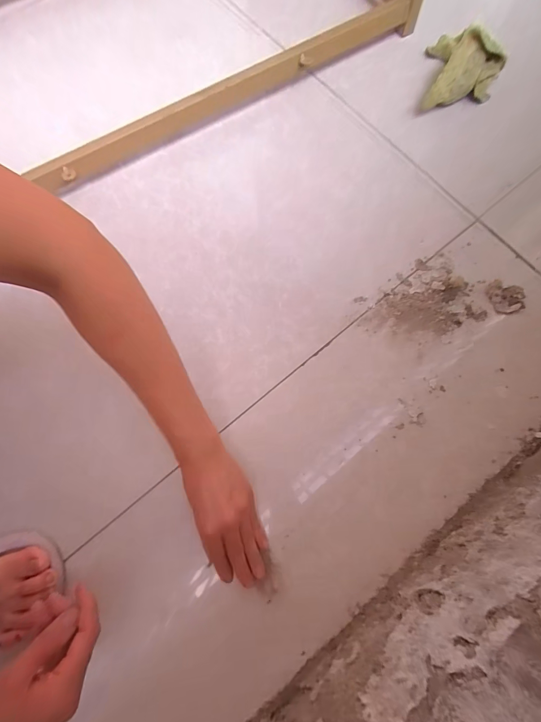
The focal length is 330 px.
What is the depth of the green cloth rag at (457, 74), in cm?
51.3
